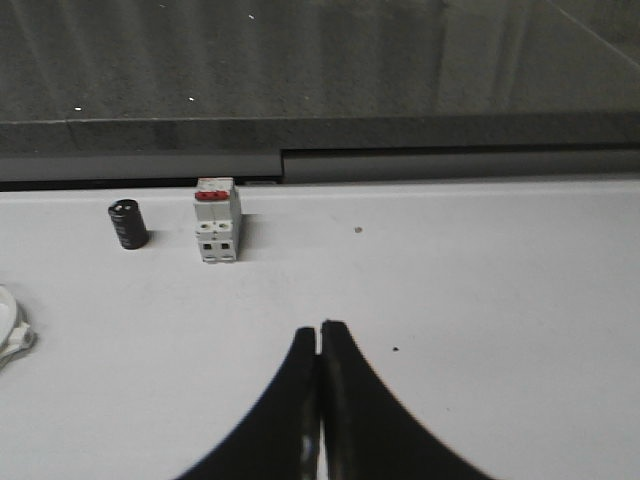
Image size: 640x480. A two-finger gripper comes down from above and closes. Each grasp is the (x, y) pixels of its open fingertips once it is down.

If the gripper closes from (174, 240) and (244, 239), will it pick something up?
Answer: No

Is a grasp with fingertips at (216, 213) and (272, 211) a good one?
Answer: No

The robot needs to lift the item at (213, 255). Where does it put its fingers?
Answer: [[188, 213], [244, 212]]

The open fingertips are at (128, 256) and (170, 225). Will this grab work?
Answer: No

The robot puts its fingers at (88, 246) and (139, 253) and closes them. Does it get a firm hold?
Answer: No

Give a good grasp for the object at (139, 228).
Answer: [[105, 236], [155, 222]]

